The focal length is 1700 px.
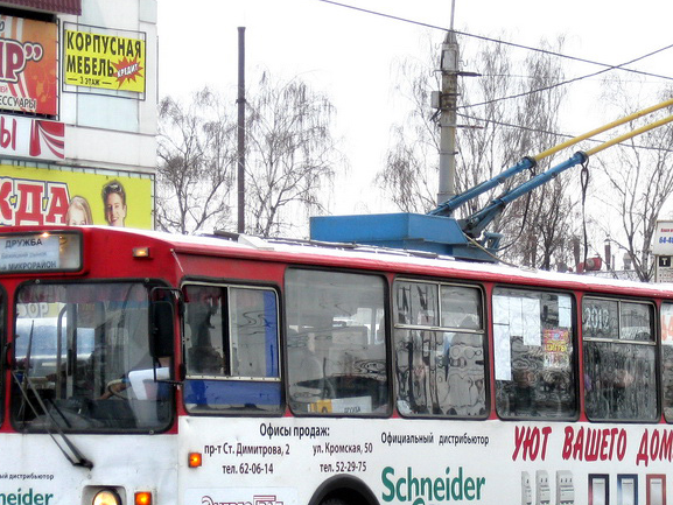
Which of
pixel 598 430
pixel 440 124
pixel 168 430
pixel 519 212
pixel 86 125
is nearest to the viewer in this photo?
pixel 168 430

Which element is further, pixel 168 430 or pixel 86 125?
pixel 86 125

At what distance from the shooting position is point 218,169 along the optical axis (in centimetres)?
4875

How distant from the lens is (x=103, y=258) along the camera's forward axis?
408 inches

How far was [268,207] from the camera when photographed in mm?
47706

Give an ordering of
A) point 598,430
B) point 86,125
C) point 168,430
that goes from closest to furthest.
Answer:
point 168,430 < point 598,430 < point 86,125

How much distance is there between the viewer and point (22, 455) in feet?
34.1

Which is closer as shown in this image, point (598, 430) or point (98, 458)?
point (98, 458)

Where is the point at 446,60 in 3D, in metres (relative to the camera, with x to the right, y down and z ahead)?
(1.35, -2.36, 20.89)

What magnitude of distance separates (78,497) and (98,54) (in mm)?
18669

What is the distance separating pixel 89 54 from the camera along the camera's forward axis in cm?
2795

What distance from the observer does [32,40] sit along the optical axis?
27.1 meters

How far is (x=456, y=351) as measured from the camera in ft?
41.2

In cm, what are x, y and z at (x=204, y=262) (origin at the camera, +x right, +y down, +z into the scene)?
(-80, 6, 1044)

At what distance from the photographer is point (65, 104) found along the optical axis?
27.7 meters

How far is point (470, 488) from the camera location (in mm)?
12523

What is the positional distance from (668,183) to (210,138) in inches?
532

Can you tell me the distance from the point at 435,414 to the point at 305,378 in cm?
153

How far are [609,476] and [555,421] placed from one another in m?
0.87

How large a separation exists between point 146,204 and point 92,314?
18.5 metres

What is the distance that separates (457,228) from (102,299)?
19.8 feet

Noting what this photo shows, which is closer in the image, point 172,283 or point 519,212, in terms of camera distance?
point 172,283

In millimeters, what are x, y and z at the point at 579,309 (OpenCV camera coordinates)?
(1993, 470, 13930)
